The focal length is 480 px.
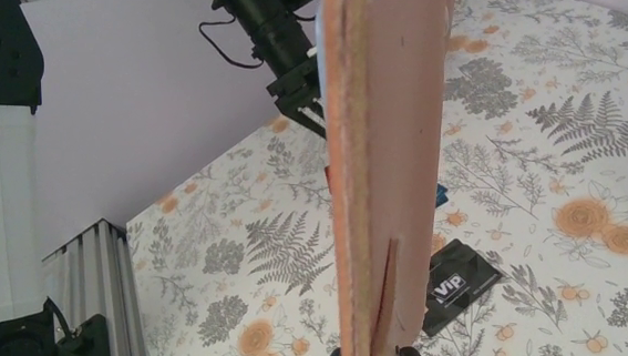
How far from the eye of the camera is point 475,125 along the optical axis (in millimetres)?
548

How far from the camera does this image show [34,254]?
453mm

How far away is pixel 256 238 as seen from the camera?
59.8 centimetres

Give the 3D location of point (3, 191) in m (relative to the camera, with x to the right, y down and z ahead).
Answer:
(-0.255, 0.012, 0.425)

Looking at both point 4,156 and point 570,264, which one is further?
point 4,156

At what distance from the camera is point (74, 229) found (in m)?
0.79

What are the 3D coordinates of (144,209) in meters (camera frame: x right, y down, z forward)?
(-0.275, 0.052, 0.817)

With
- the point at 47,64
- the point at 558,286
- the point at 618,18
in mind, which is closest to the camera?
the point at 558,286

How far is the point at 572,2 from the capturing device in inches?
24.36

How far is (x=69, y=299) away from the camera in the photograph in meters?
0.69

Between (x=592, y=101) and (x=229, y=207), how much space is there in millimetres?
470

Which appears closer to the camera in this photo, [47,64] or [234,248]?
[234,248]

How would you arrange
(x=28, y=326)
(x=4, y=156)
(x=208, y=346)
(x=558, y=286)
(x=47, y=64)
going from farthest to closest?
1. (x=47, y=64)
2. (x=208, y=346)
3. (x=28, y=326)
4. (x=4, y=156)
5. (x=558, y=286)

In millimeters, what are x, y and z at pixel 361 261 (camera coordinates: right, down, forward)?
(8, 14, 77)

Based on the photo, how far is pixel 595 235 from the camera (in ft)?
1.27

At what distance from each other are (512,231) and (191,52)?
0.52 m

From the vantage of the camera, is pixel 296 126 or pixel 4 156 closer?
pixel 4 156

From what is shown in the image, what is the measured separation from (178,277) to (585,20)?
2.015ft

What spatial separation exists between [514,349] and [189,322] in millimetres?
361

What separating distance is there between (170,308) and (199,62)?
1.172 ft

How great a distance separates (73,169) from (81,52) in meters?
0.17

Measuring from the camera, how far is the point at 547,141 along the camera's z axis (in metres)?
0.48

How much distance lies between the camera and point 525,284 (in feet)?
1.27
